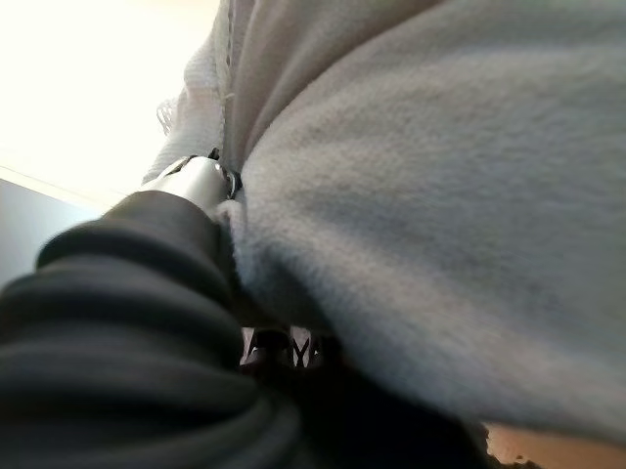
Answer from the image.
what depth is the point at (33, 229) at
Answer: Around 74.1 cm
